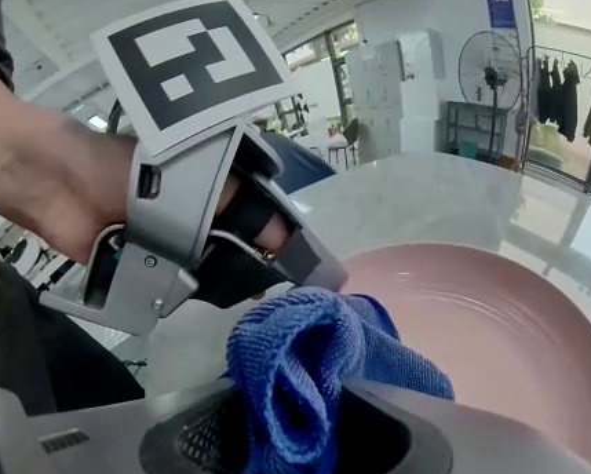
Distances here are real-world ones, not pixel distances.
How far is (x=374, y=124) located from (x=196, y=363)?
3566 millimetres

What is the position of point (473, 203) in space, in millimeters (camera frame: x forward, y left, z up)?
(249, -251, 58)

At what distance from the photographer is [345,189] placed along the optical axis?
1.181 feet

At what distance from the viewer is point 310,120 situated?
176.21 inches

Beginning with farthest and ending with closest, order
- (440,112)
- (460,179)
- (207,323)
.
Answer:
(440,112), (460,179), (207,323)

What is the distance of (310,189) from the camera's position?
39.2 cm

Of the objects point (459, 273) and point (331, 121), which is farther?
point (331, 121)

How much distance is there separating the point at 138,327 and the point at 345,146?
3.521 metres

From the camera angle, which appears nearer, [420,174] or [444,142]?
[420,174]

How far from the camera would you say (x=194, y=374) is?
0.138 metres

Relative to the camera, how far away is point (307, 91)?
4.390 metres

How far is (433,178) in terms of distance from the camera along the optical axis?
329 millimetres

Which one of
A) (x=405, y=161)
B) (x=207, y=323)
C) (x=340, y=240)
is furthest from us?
(x=405, y=161)

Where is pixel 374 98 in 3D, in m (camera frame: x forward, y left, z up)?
(2.716, -1.093, 2.018)

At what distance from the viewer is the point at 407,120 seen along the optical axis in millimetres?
2460

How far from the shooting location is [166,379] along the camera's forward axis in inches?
5.43

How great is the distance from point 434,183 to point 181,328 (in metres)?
0.413

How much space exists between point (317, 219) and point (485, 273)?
212 millimetres

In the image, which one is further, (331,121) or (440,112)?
(331,121)

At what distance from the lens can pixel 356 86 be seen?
111.32 inches

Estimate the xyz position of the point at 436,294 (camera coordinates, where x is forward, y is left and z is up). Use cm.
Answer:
(14.7, -11.6, -4.3)

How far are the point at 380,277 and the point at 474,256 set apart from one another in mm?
80

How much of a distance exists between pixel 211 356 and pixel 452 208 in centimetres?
33.3
